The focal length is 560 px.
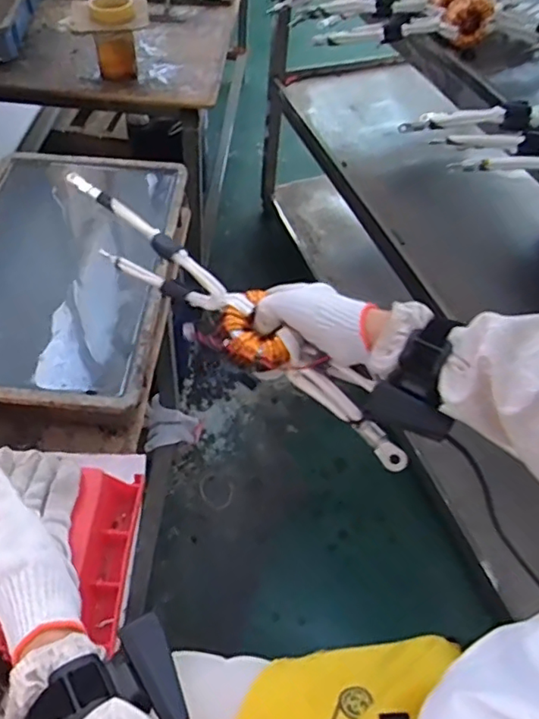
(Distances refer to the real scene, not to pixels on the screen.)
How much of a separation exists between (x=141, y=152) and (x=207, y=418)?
39.44 inches

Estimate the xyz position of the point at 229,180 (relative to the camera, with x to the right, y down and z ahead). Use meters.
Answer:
(-0.159, -0.706, 2.164)

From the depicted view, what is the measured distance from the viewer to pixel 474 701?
0.960 feet

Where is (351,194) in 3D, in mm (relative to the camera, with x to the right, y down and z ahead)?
(206, -418, 1406)

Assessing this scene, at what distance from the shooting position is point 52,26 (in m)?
1.33

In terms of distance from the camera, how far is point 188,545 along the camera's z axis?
1.43 metres

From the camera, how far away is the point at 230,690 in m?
0.61

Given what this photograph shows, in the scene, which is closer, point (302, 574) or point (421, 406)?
point (421, 406)

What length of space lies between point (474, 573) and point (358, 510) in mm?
290

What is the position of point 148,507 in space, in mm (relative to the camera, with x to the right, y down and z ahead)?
(-276, 336, 1293)

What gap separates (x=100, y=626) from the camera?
1.576 ft

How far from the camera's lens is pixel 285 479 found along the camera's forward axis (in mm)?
1433

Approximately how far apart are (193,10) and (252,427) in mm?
1132

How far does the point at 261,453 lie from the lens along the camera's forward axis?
61.13 inches

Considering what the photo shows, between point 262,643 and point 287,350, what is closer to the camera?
point 287,350

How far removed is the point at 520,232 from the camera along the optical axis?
1.35m

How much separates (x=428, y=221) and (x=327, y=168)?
1.104 ft

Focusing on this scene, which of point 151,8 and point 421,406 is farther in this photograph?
point 151,8

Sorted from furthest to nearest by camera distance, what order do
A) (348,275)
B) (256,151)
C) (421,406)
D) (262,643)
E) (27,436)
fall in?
1. (256,151)
2. (348,275)
3. (262,643)
4. (27,436)
5. (421,406)

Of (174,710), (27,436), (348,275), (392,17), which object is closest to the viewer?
(174,710)

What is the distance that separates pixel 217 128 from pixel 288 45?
2.599 feet

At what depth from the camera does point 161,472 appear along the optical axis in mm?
1410

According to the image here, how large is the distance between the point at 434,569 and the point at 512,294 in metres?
0.68
